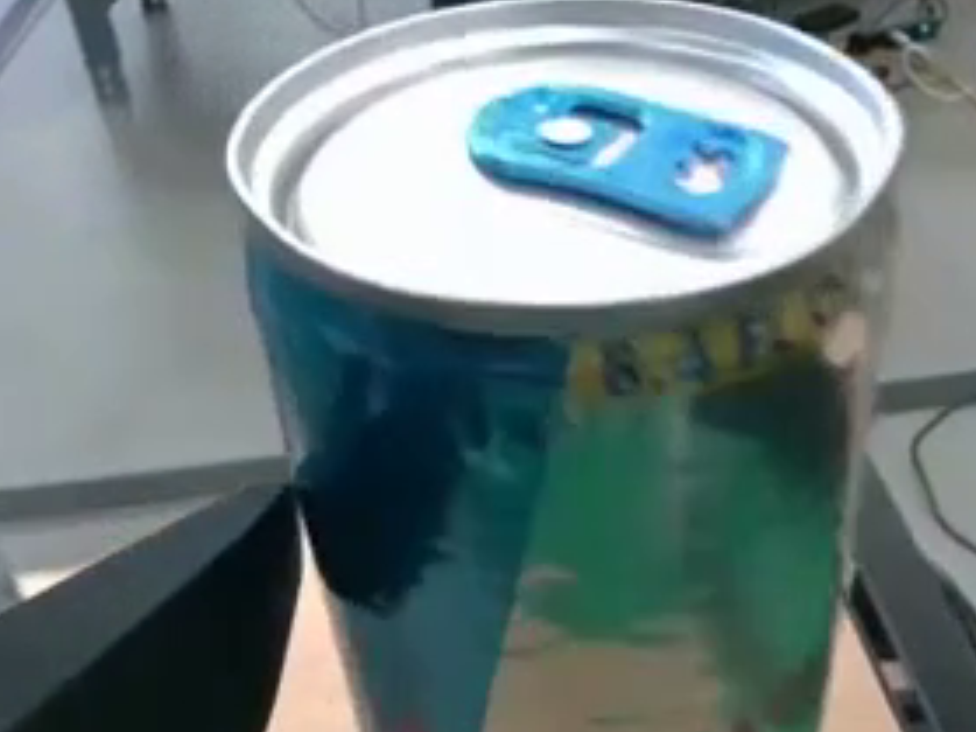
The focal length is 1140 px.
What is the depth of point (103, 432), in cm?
181.9
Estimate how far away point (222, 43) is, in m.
3.015
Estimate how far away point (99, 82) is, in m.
2.770
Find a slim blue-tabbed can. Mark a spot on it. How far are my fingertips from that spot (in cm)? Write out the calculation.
Where the fingertips would meet: pixel (703, 544), depth ≈ 10.9 cm
Slim blue-tabbed can: pixel (561, 180), depth ≈ 9.4 cm
Ahead = object depth − fingertip depth = 9.4 − 10.9 = -1.5 cm
Right of the fingertips ≈ -1.3 cm
Down from the fingertips ≈ -3.3 cm
Distance = √(ahead² + right² + down²) = √((-1.5)² + (-1.3)² + (-3.3)²) = 3.9 cm
